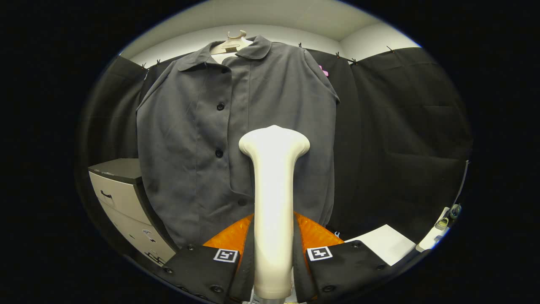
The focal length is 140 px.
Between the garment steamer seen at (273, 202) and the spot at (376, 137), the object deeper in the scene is the spot at (376, 137).
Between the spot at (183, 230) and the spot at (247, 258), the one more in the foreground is the spot at (247, 258).
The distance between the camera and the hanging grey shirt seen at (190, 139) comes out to twenty-three centimetres.
